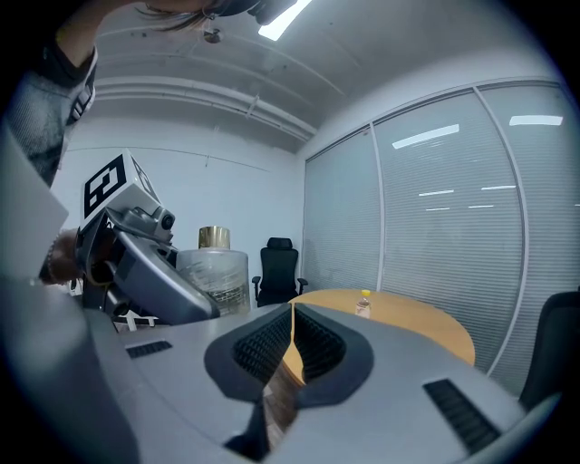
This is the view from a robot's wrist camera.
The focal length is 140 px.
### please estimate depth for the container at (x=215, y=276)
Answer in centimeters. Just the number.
9.7

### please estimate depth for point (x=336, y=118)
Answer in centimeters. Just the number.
145.4

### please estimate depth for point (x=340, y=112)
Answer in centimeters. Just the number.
140.0

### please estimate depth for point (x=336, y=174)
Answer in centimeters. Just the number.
147.6

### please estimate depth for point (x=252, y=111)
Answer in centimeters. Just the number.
134.3

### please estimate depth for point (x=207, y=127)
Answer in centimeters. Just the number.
142.9

